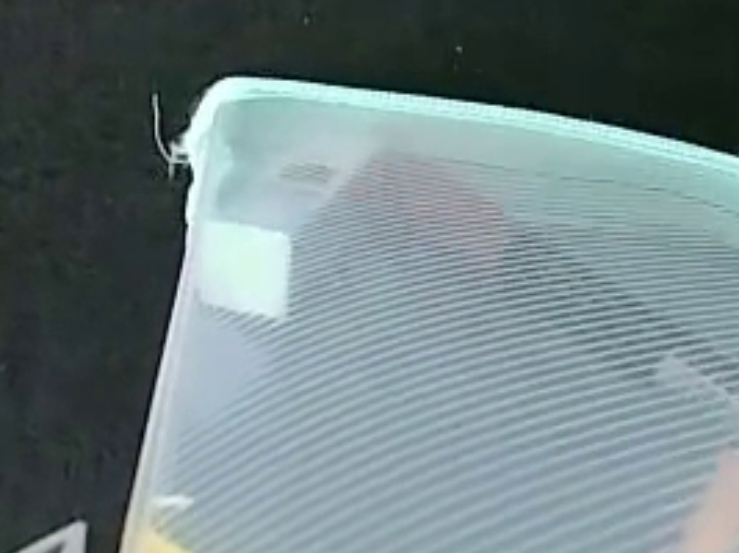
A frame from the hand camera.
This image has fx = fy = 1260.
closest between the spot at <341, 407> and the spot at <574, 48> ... The spot at <341, 407>.
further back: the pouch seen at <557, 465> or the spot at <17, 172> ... The spot at <17, 172>.
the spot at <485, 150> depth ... 214 mm.
